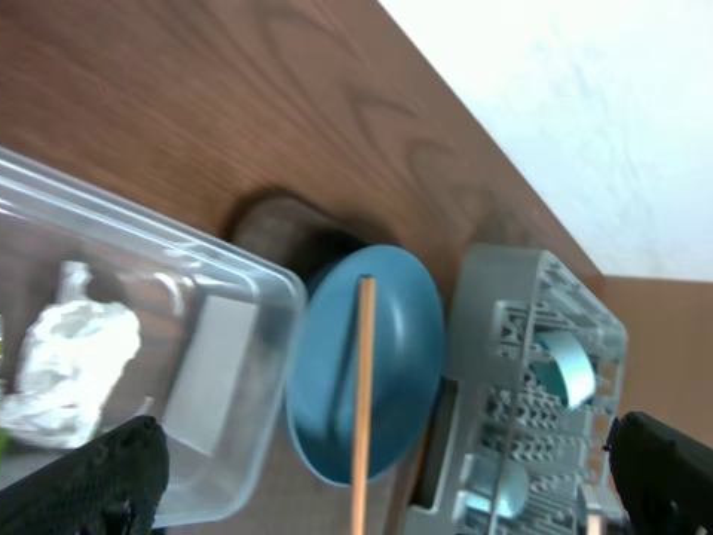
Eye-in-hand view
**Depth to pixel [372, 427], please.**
18.0 in

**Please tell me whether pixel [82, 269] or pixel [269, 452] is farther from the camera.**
pixel [269, 452]

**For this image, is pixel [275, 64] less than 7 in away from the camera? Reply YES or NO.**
NO

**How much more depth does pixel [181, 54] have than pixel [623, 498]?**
9.4 in

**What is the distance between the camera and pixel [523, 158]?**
26.7 in

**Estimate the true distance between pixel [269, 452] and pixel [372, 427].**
4.2 in

